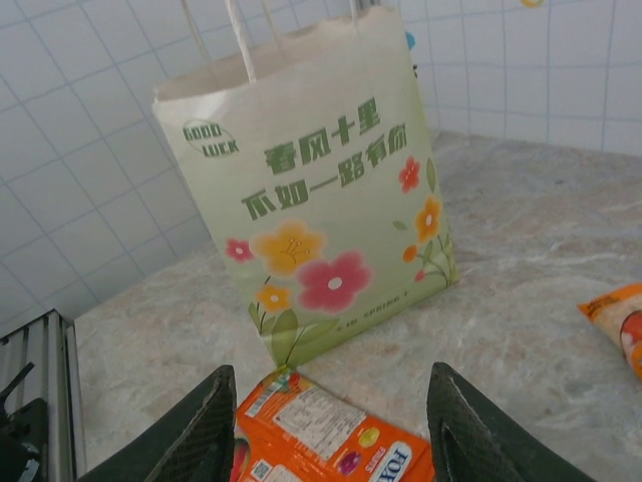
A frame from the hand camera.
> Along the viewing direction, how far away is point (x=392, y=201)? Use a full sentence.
In camera coordinates, point (x=392, y=201) has a depth of 307 mm.
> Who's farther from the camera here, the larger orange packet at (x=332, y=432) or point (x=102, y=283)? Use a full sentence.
Looking at the larger orange packet at (x=332, y=432) and point (x=102, y=283), the one further back is point (x=102, y=283).
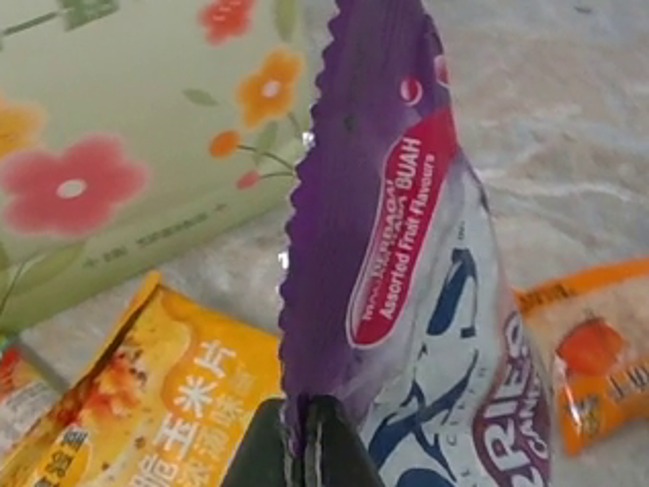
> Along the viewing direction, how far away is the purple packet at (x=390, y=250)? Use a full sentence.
In camera coordinates, the purple packet at (x=390, y=250) has a depth of 109 mm.
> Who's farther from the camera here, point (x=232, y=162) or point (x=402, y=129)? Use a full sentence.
Looking at point (x=232, y=162) and point (x=402, y=129), the one further back is point (x=232, y=162).
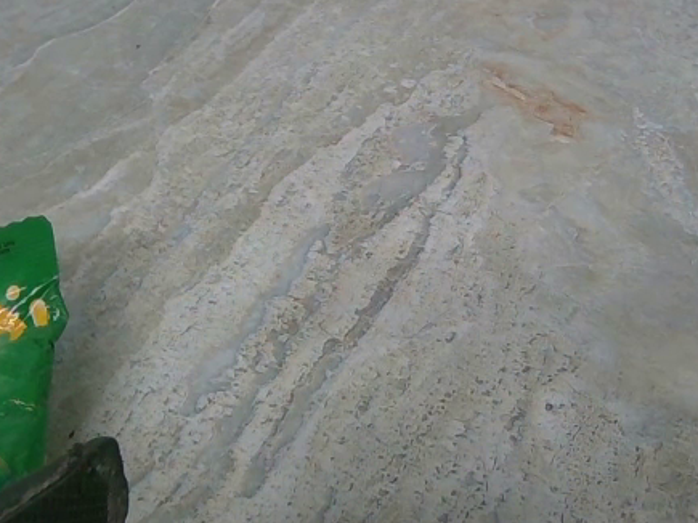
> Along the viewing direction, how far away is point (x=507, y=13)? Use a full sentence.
In camera coordinates, point (x=507, y=13) has a depth of 263 mm.
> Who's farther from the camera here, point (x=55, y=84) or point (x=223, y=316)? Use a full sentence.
Looking at point (x=55, y=84) and point (x=223, y=316), the one further back is point (x=55, y=84).
